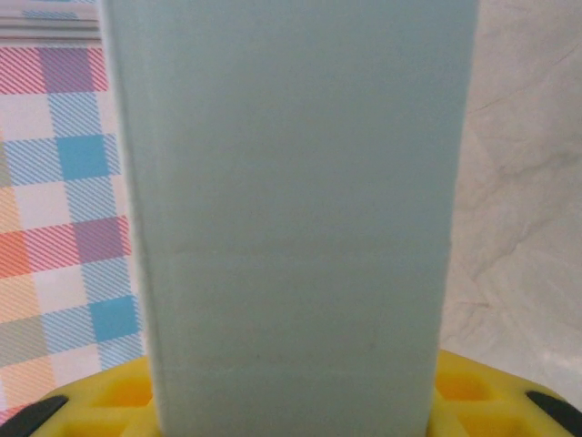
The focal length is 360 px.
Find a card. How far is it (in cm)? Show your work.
Pixel: (291, 218)
Edges: (130, 218), (450, 218)
Size in pixels = 450 - 130 = 320 px
True size ~ 5.0 cm
Distance from the camera = focal length * true size / size in pixels = 360 * 5.0 / 320 = 5.6 cm
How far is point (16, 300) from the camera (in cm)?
69.7
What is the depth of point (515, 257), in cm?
19.6
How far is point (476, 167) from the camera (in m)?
0.210
